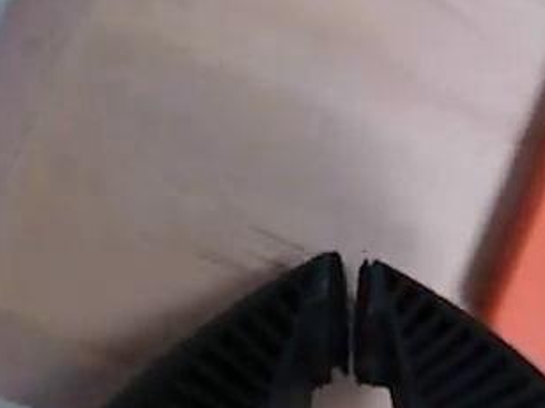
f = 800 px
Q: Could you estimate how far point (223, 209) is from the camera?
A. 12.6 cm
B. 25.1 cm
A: A
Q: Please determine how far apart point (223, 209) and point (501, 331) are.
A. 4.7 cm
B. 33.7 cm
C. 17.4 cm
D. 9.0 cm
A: A
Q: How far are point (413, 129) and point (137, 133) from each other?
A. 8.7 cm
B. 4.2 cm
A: B
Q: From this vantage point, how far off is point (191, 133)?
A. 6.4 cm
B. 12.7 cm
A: B
